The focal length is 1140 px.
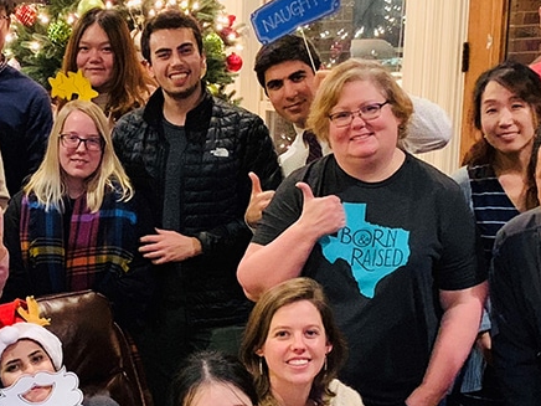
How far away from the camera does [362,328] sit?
8.90ft

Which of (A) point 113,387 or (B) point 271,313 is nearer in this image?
(B) point 271,313

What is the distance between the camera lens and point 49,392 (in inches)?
107

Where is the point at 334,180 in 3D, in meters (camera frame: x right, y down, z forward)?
(0.15, -0.05, 2.81)

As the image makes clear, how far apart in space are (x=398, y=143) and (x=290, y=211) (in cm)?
31

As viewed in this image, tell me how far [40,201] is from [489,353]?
1337 millimetres

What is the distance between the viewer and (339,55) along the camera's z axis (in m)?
6.48

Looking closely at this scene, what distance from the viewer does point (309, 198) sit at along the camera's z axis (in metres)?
2.72

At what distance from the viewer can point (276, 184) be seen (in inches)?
139

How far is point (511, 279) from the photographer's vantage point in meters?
2.90

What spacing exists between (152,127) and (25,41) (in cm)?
210

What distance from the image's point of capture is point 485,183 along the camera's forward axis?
326 centimetres

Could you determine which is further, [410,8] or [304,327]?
[410,8]

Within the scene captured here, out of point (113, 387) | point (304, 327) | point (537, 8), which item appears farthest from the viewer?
point (537, 8)

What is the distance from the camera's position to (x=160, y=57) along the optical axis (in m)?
3.45

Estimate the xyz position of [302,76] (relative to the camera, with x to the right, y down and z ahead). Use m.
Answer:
(0.09, -0.39, 3.60)

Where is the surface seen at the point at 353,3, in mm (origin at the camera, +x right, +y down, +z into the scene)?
(432, -1073, 6314)

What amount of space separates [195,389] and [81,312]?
0.98m

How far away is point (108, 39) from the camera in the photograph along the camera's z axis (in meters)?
3.96

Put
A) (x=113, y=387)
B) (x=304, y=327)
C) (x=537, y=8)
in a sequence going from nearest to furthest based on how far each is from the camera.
(x=304, y=327)
(x=113, y=387)
(x=537, y=8)

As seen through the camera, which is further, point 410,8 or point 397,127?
point 410,8

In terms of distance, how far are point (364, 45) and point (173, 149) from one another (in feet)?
9.65

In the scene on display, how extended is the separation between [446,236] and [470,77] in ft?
8.01
